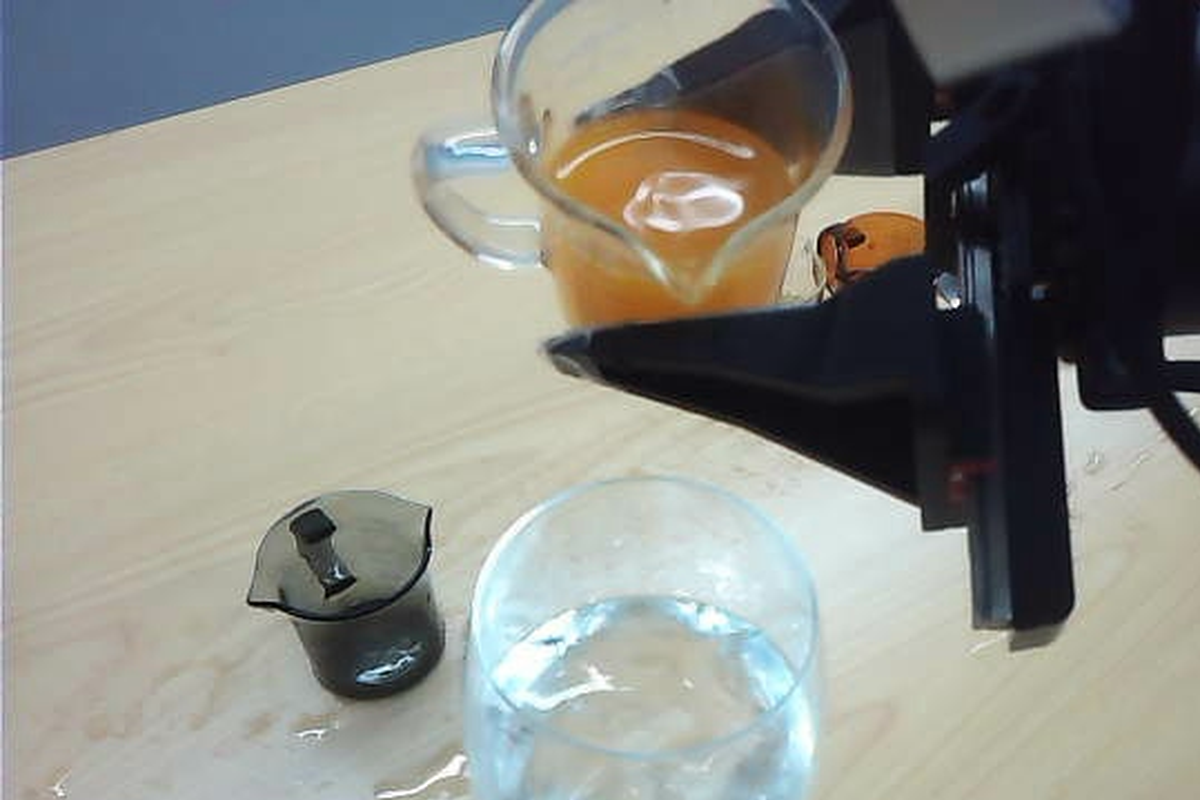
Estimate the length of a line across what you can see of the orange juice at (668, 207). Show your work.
Real size ≈ 3.9 cm
Opposite edges: (661, 110), (677, 315)
Apparent size = √((677 − 661)² + (315 − 110)²) = 206 px
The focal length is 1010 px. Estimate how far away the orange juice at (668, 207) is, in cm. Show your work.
Distance from the camera = focal length × real size / apparent size = 1010 × 3.9 / 206 = 19.1 cm
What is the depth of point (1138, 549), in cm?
46.8
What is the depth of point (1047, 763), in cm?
39.5
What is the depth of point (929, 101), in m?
0.204
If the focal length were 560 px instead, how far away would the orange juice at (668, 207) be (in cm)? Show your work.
Distance from the camera = focal length × real size / apparent size = 560 × 3.9 / 206 = 10.6 cm
